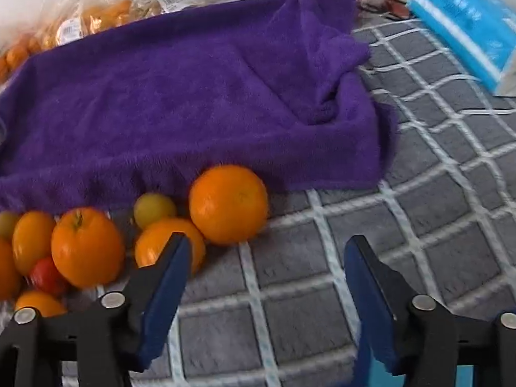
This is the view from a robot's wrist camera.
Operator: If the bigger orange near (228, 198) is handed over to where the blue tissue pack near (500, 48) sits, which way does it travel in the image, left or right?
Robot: right
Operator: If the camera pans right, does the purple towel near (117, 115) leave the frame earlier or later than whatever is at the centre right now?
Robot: earlier
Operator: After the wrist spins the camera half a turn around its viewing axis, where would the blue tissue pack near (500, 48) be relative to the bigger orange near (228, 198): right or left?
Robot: left
